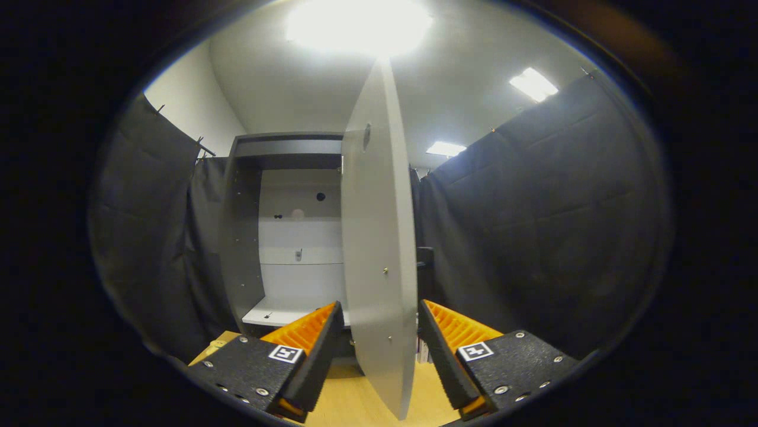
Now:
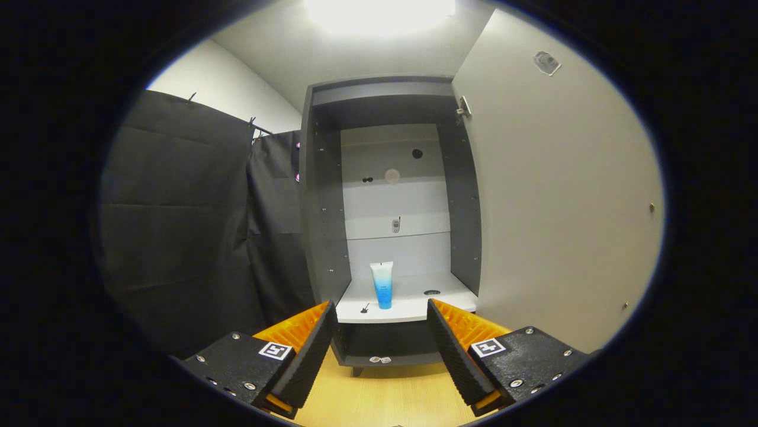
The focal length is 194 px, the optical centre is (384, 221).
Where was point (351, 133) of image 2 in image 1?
[270, 173]
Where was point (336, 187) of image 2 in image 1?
[252, 221]
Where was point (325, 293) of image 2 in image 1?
[239, 305]
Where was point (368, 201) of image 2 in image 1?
[277, 234]
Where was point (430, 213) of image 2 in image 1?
[327, 247]
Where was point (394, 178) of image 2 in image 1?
[299, 217]
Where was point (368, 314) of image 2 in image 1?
[269, 319]
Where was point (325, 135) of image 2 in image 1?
[244, 181]
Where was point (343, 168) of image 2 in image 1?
[260, 205]
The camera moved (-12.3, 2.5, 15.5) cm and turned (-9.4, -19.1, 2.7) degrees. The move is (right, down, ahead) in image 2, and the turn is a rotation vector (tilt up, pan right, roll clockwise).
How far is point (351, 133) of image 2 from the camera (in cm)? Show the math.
In image 1: (270, 173)
Lens distortion: too large to triangulate
Estimated depth ≈ 62.6 cm
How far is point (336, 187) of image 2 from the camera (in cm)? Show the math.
In image 1: (252, 221)
Lens distortion: too large to triangulate
Estimated depth ≈ 55.3 cm
